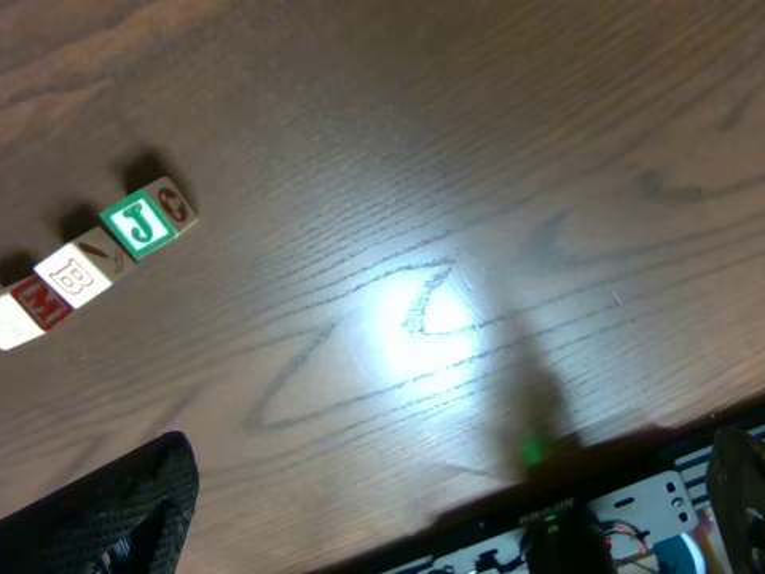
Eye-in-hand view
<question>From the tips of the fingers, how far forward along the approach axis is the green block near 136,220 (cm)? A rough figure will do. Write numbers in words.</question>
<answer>Nineteen centimetres</answer>
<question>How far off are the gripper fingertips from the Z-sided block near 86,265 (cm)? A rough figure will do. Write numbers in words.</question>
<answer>Twenty-seven centimetres</answer>
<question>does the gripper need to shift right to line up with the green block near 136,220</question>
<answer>No</answer>
